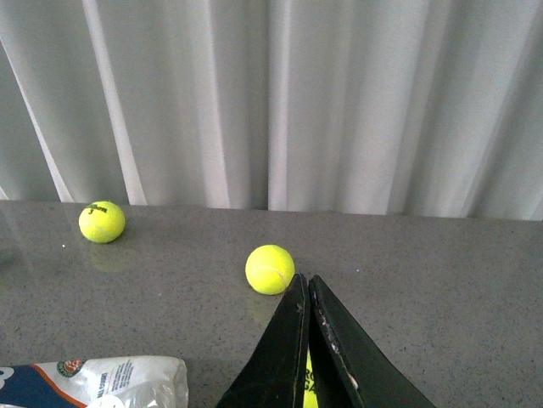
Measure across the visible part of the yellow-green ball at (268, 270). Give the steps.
Actual size ≈ 6.6 cm
Endpoints: (258, 292), (280, 247)
Size in pixels = √((280 - 258)² + (292 - 247)²) = 50 px
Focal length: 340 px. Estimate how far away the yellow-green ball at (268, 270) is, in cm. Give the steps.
Distance from the camera = focal length · actual size / size in pixels = 340 · 6.6 / 50 = 44.9 cm
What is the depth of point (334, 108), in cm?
57.3
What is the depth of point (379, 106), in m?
0.552
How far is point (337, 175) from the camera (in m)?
0.647
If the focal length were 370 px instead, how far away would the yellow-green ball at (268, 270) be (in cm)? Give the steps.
Distance from the camera = focal length · actual size / size in pixels = 370 · 6.6 / 50 = 48.8 cm
